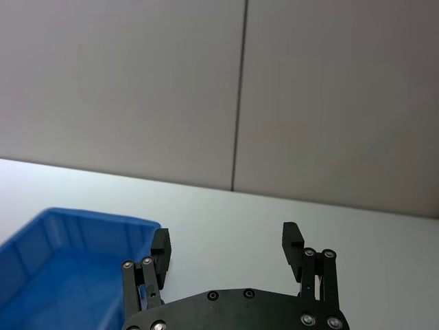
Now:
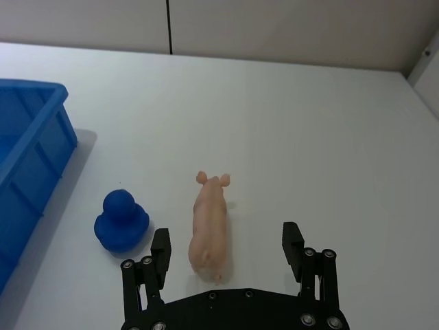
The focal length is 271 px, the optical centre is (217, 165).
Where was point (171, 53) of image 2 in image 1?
[232, 189]
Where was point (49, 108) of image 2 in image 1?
[150, 244]
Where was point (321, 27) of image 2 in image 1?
[360, 178]
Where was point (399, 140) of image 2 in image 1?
out of view
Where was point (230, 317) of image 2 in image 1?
on the gripper
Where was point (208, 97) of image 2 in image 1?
[264, 233]
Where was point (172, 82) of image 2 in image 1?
[233, 216]
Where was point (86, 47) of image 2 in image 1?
[165, 180]
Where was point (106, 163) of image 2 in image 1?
[180, 289]
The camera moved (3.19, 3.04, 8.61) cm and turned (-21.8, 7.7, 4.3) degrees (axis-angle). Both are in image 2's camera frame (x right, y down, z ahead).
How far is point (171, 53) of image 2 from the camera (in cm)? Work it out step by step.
Match in image 1: (232, 189)
Lens distortion: small
Corrected for the turn = (232, 189) rotated by (21.8, -7.7, -4.3) degrees = (193, 84)
Parallax in y = 84 − 53 = 31 px
Pixels from centre = 84 − 165 = -81 px
Depth = (focal length × move down − pixels from centre × move ahead) / parallax = (271 × 3.04 − (-81) × 8.61) / 31 = (823.84 − (-697.41)) / 31 = 1521.25 / 31 = 49.1 cm
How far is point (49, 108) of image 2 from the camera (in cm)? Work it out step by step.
Match in image 1: (150, 244)
Lens distortion: small
Corrected for the turn = (150, 244) rotated by (21.8, -7.7, -4.3) degrees = (115, 146)
Parallax in x = 115 − 49 = 66 px
Pixels from centre = 115 − 217 = -102 px
Depth = (focal length × move right − pixels from centre × move ahead) / parallax = (271 × 3.19 − (-102) × 8.61) / 66 = (864.49 − (-878.22)) / 66 = 1742.71 / 66 = 26.4 cm
